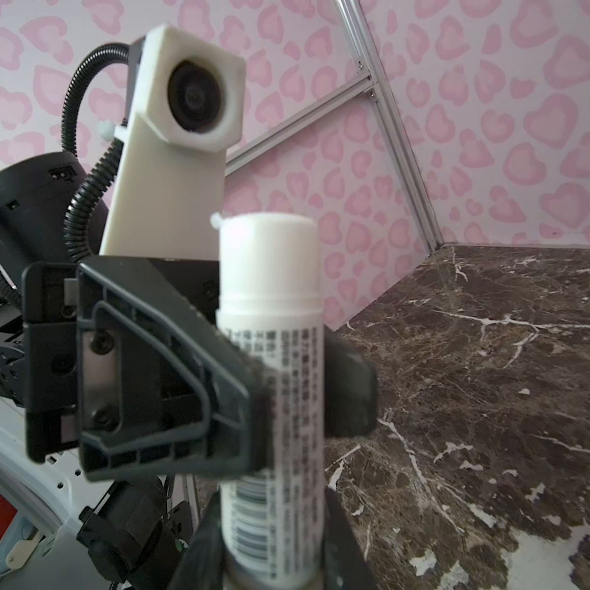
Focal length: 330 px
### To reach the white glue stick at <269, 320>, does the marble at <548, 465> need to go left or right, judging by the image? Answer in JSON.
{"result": "left"}

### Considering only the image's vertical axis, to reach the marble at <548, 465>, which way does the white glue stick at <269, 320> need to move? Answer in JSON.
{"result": "down"}

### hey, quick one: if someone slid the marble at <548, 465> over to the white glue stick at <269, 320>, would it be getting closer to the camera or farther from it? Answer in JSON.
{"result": "closer"}

